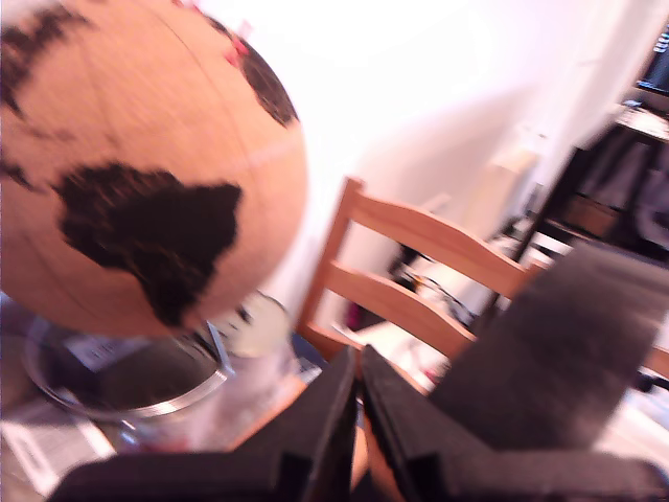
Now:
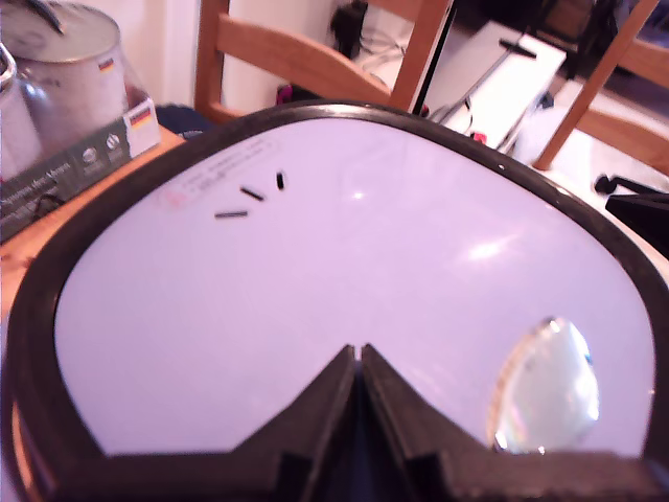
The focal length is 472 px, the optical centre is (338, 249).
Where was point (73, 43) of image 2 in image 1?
[257, 334]
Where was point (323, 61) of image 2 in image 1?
[418, 309]
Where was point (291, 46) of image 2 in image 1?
[390, 293]
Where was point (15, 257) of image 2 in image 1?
out of view
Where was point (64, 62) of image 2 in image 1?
[253, 354]
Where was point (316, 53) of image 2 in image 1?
[412, 302]
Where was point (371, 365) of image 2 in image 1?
on the gripper
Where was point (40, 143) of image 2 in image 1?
[217, 415]
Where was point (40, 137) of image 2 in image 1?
[218, 409]
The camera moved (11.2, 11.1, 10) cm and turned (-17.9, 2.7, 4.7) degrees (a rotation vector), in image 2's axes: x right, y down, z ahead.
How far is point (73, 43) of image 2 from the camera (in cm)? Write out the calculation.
In image 1: (257, 334)
Lens distortion: small
Corrected for the turn = (257, 334) rotated by (17.9, -2.7, -4.7) degrees = (236, 193)
Parallax in x = 236 - 73 = 163 px
Pixels from centre = 236 - 338 = -102 px
Depth = (focal length · move right - pixels from centre · move ahead) / parallax = (472 · 11.2 - (-102) · 10) / 163 = (5286.4 - (-1020)) / 163 = 6306.4 / 163 = 38.7 cm
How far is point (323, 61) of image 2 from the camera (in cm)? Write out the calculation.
In image 1: (418, 309)
Lens distortion: small
Corrected for the turn = (418, 309) rotated by (17.9, -2.7, -4.7) degrees = (394, 154)
Parallax in y = 154 - 61 = 93 px
Pixels from centre = 154 - 249 = -95 px
Depth = (focal length · move down - pixels from centre · move ahead) / parallax = (472 · 11.1 - (-95) · 10) / 93 = (5239.2 - (-950)) / 93 = 6189.2 / 93 = 66.6 cm
